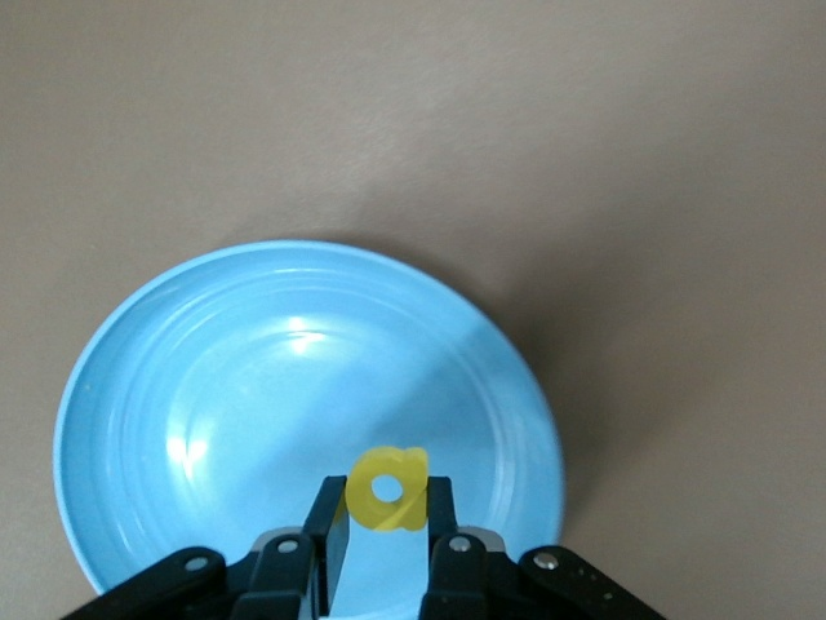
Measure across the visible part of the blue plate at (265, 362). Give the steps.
Actual span ≈ 18.2 cm
Edges: (57, 426), (537, 387)
Span in the image = √((537 − 57)² + (426 − 387)²) = 482 px
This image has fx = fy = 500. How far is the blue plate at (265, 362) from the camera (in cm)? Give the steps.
Distance from the camera = focal length × actual span ÷ span in the image = 500 × 18.2 ÷ 482 = 18.9 cm
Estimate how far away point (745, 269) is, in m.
0.193
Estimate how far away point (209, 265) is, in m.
0.180
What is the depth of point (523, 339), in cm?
20.2
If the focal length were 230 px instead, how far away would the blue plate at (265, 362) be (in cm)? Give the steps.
Distance from the camera = focal length × actual span ÷ span in the image = 230 × 18.2 ÷ 482 = 8.7 cm
